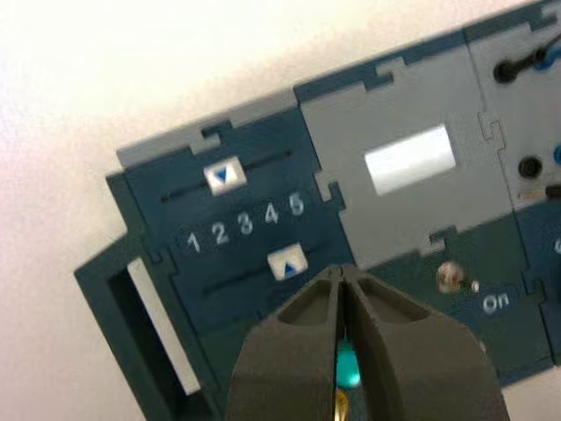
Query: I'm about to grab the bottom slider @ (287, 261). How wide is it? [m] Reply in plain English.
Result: roughly 0.020 m
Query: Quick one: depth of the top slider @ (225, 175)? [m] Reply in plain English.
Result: That's 0.190 m.
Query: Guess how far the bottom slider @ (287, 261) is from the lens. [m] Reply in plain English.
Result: The camera is 0.201 m from the bottom slider @ (287, 261).
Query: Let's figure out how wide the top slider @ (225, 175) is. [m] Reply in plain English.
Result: About 0.019 m, judging by the image.
